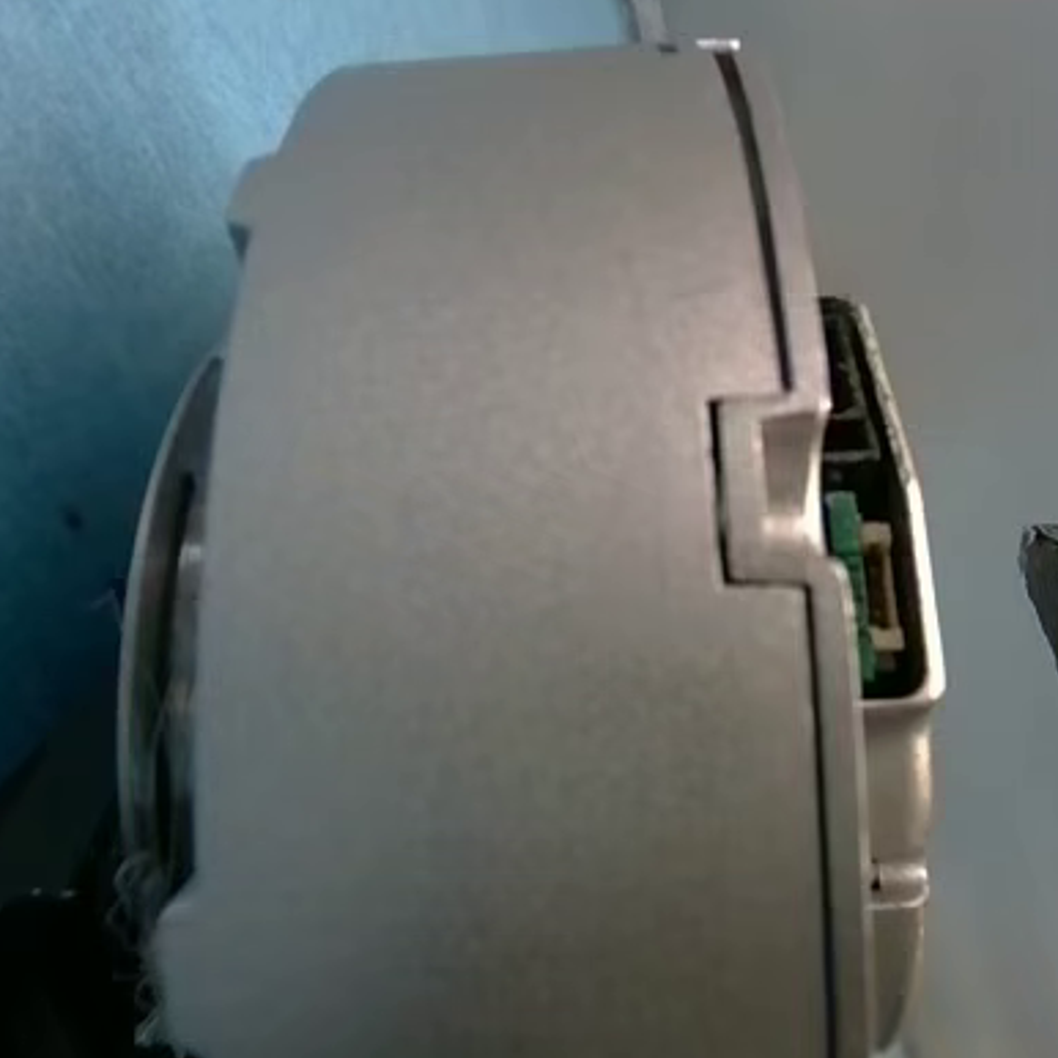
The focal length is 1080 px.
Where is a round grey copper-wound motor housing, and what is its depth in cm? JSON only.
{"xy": [502, 793], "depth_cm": 5.6}
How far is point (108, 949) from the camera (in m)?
0.07
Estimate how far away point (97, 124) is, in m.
0.10
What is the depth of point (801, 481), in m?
0.06
